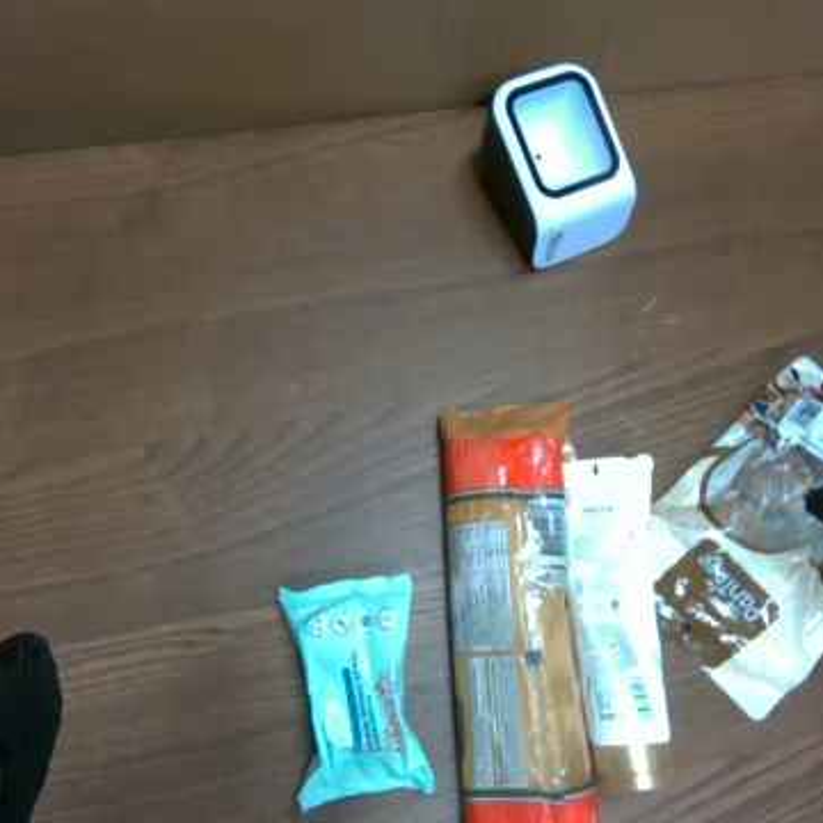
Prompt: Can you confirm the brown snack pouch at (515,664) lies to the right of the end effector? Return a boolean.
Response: true

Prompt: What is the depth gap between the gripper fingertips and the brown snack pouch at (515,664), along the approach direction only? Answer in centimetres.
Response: 27.0 cm

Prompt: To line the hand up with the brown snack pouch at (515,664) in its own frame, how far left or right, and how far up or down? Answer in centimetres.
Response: right: 4.6 cm, then down: 26.6 cm

